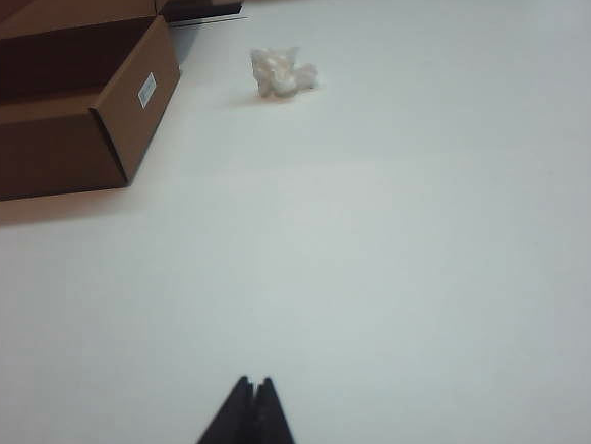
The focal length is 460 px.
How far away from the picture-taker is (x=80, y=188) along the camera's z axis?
34.2 cm

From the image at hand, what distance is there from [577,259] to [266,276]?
0.161m

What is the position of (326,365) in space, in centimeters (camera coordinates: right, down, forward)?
(1.4, 6.5, 21.2)

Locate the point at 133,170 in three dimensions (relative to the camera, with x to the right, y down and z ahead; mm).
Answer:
(-121, -39, 348)

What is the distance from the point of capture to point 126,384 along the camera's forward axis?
8.67 inches

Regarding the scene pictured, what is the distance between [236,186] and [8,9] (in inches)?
15.62

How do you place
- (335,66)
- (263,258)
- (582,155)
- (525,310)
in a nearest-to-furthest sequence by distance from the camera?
(525,310) < (263,258) < (582,155) < (335,66)

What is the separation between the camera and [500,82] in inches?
14.58

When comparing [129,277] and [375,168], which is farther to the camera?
[375,168]

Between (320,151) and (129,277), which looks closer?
(129,277)

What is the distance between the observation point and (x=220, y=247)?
27.9cm

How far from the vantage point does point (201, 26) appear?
57.4 centimetres

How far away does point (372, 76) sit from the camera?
412mm

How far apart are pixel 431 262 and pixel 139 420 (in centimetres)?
16.1

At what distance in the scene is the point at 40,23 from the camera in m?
0.472

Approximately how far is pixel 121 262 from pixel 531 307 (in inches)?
8.91

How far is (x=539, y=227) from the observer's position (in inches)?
9.96

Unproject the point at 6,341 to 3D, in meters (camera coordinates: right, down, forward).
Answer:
(-0.154, 0.064, 0.250)

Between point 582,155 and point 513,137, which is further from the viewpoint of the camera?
point 513,137

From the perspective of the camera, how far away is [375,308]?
0.230m

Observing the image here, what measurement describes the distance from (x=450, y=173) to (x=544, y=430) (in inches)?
6.43

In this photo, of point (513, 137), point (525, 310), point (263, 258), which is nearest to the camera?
point (525, 310)

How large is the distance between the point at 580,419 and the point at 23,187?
1.193 ft
